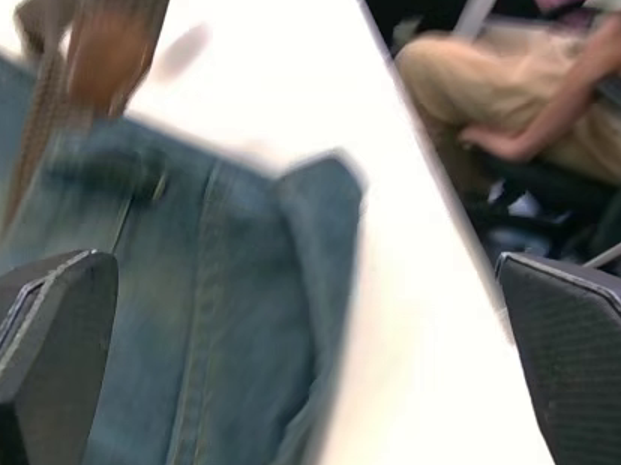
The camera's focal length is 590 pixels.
> Is the spot at [536, 383] less than 0.04 m from the camera? Return a boolean.
false
> Point to a seated person, then give the depth in metres.
[591, 47], 0.97 m
